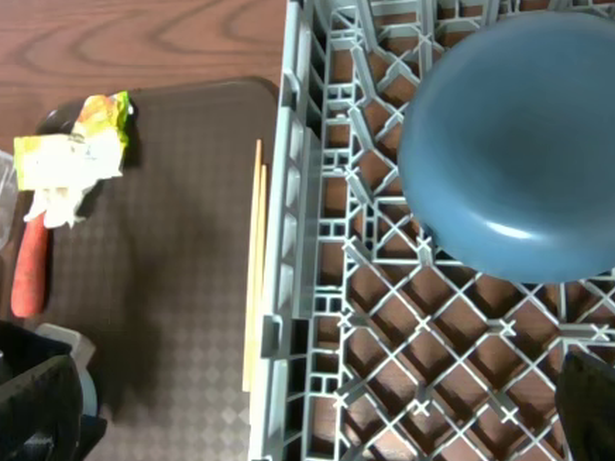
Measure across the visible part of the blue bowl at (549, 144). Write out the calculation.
True span ≈ 17.8 cm
Edges: (548, 13), (548, 281)
Apparent span = 281 - 13 = 268 px
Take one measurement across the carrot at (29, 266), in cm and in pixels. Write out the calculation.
True span ≈ 10.2 cm
Edges: (26, 317), (32, 221)
Apparent span = sqrt((32 - 26)^2 + (317 - 221)^2) = 96 px
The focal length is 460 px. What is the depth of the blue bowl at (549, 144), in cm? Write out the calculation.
Distance from the camera = focal length * true span / apparent span = 460 * 17.8 / 268 = 30.6 cm
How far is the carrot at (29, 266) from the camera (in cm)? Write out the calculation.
Distance from the camera = focal length * true span / apparent span = 460 * 10.2 / 96 = 48.9 cm
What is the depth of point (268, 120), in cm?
46.6
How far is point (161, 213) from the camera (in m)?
0.47
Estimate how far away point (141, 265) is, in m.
0.47
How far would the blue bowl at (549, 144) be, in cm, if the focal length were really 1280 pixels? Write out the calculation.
Distance from the camera = focal length * true span / apparent span = 1280 * 17.8 / 268 = 85.0 cm
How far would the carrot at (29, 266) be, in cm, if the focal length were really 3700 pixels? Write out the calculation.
Distance from the camera = focal length * true span / apparent span = 3700 * 10.2 / 96 = 393.1 cm
